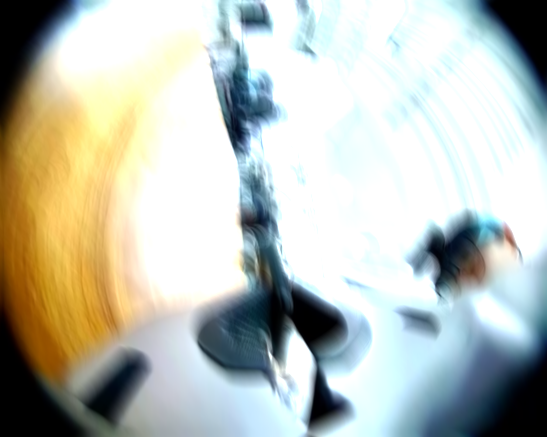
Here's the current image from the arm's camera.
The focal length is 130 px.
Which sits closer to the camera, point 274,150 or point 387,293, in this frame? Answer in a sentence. Point 387,293 is closest.
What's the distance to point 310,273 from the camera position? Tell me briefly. About 6.38m from the camera.
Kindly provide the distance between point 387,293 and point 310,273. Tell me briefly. Straight line: 3.73m.
